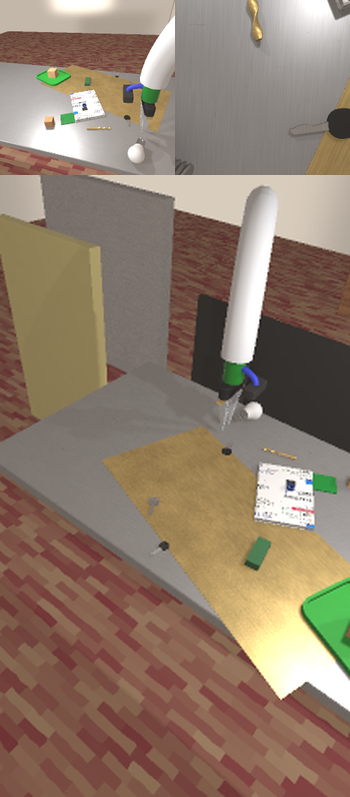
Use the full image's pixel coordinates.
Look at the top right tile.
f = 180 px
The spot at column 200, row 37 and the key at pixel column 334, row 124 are 12.7 cm apart.
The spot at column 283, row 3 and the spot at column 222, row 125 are 10.8 cm apart.
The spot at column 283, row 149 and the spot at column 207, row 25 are 11.7 cm apart.
